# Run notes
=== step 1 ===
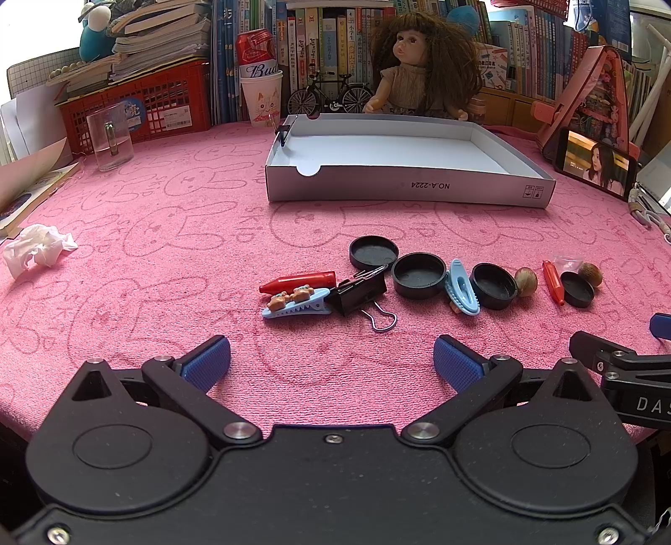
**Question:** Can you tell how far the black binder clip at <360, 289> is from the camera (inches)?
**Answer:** 6.8 inches

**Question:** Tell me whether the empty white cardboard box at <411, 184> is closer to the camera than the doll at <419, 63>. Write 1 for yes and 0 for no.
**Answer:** 1

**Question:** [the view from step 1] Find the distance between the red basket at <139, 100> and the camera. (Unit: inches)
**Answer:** 18.9 inches

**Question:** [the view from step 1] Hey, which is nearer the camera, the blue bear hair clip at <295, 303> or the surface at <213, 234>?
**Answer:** the blue bear hair clip at <295, 303>

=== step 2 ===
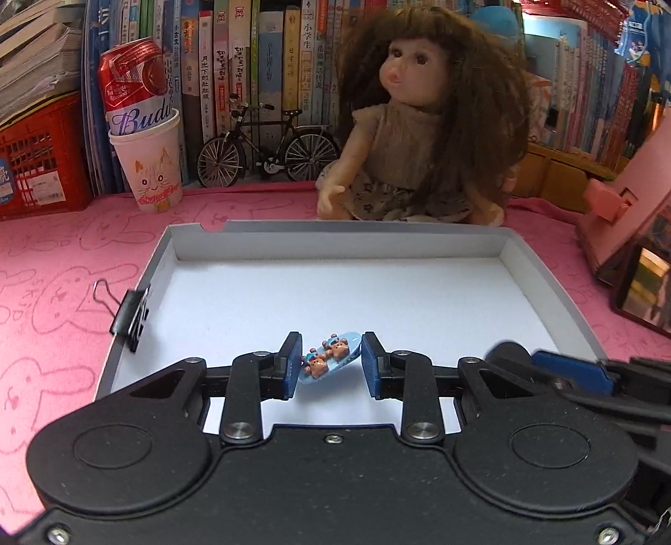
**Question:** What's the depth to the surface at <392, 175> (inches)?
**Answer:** 11.4 inches

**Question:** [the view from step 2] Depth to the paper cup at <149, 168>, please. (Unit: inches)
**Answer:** 10.2 inches

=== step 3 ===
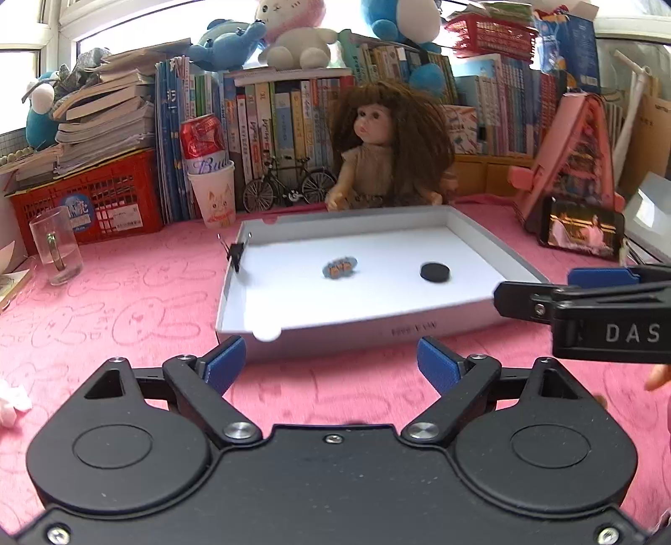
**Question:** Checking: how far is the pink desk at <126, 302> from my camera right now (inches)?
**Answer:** 11.8 inches

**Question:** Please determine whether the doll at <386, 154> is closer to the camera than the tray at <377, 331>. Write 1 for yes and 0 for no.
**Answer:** 0

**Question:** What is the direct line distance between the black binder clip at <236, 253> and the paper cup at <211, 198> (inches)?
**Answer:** 7.2 inches

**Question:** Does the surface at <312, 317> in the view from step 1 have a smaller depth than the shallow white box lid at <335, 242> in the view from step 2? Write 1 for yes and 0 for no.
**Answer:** 1

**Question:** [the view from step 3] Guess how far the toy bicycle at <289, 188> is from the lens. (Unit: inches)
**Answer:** 21.6 inches

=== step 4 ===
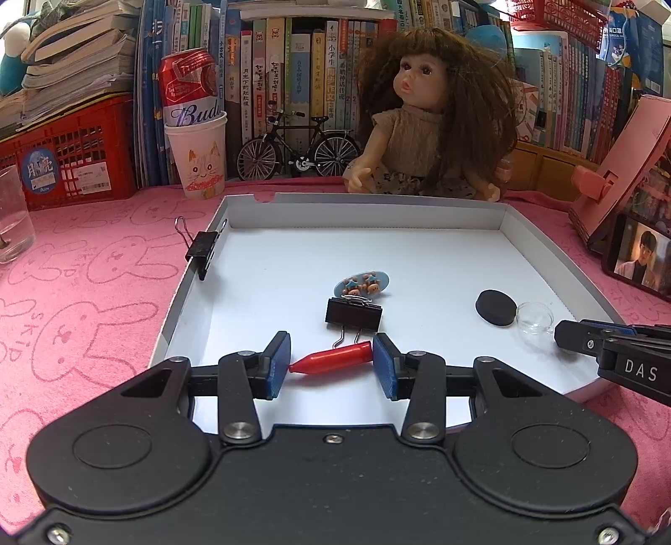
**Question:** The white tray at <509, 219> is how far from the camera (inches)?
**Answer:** 12.0 inches

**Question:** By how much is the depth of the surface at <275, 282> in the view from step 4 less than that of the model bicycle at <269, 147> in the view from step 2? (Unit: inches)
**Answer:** 4.6 inches

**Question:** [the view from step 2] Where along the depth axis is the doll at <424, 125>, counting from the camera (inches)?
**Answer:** 10.0 inches

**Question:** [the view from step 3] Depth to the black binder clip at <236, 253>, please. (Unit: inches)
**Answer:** 12.6 inches

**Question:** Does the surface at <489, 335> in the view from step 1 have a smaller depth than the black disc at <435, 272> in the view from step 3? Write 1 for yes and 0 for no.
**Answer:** 1

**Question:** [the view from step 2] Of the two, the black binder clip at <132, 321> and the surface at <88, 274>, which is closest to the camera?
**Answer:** the black binder clip at <132, 321>

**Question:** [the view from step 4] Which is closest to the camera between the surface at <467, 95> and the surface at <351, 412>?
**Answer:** the surface at <351, 412>

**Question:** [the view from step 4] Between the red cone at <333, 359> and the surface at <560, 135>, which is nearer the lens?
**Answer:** the red cone at <333, 359>

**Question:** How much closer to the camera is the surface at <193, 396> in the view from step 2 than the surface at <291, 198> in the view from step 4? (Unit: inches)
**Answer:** 8.2 inches

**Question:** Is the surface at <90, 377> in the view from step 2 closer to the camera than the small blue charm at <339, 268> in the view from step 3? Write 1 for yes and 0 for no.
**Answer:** 1

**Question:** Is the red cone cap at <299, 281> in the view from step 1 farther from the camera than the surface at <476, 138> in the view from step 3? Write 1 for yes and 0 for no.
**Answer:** 0

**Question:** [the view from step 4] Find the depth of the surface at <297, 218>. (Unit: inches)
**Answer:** 11.5 inches

